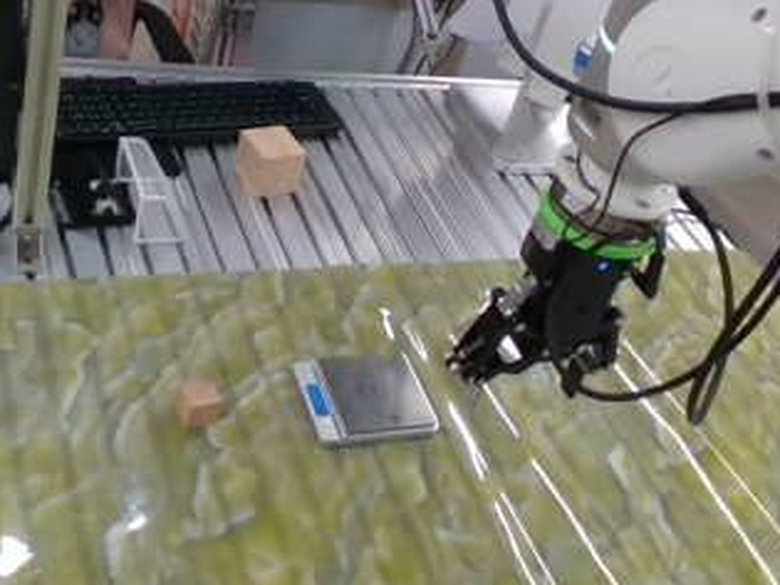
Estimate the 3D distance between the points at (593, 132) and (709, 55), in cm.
21.8
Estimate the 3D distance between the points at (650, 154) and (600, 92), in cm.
17.1
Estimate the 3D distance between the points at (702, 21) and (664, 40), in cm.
2.2
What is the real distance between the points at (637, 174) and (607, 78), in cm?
17.0
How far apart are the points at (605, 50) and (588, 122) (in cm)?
4.9
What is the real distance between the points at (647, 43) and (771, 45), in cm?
6.9
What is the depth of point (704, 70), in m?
0.532
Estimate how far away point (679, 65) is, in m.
0.543
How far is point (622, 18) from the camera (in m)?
0.710
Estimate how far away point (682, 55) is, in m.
0.541
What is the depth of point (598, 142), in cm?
74.4
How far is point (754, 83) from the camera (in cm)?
51.4
